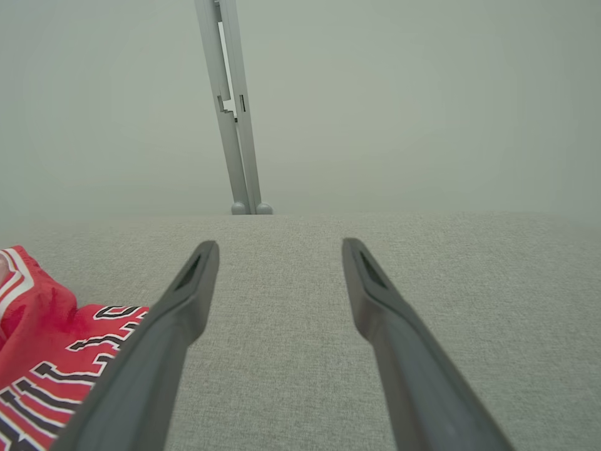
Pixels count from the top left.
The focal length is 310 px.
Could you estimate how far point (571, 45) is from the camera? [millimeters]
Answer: Somewhere near 582 mm.
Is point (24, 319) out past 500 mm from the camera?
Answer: No.
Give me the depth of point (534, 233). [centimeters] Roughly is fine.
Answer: Roughly 39 cm from the viewpoint.
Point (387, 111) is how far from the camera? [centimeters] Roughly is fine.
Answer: Somewhere near 65 cm.
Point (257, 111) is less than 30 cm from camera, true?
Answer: No.
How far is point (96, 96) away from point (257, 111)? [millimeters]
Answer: The distance is about 395 mm.
